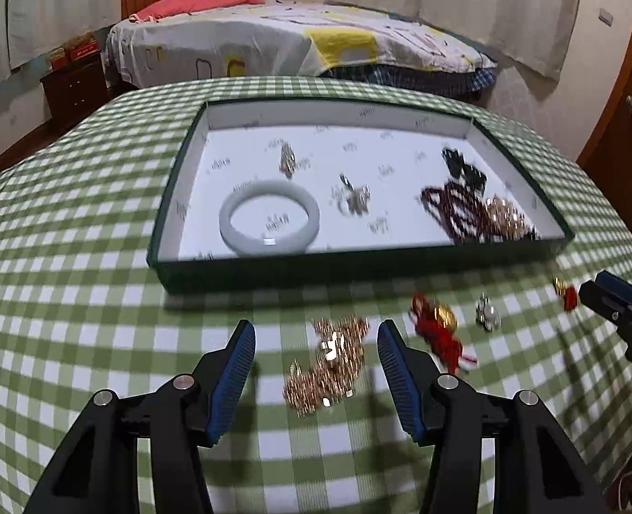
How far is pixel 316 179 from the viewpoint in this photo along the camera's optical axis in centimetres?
23.2

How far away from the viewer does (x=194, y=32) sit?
24.17 inches

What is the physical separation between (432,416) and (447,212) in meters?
0.180

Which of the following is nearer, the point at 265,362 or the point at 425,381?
the point at 425,381

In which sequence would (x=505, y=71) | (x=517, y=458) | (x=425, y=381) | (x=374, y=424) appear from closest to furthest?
(x=517, y=458)
(x=425, y=381)
(x=374, y=424)
(x=505, y=71)

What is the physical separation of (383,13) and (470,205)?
191.8cm

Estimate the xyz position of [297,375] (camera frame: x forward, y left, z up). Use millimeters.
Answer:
(136, 10, -60)

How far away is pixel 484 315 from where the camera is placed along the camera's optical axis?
0.163 meters

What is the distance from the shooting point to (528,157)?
0.348m

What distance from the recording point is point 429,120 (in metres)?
0.303

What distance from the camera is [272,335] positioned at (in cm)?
14.9

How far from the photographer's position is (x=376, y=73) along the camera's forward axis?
58.8cm

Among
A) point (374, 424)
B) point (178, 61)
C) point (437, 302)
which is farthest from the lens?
point (178, 61)

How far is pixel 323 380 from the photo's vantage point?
0.135 m

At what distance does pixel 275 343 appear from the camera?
0.147m

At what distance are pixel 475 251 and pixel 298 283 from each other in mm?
115

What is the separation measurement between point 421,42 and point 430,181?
0.976m

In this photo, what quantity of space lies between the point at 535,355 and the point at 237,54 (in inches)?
30.45

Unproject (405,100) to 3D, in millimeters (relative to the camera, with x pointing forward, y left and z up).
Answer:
(439, -159, 280)

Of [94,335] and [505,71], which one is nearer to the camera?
[94,335]

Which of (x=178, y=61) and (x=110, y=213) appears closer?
(x=110, y=213)

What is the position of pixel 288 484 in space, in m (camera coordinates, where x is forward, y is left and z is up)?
(0.102, 0.013, -0.106)

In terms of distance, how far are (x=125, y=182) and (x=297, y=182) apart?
162 millimetres
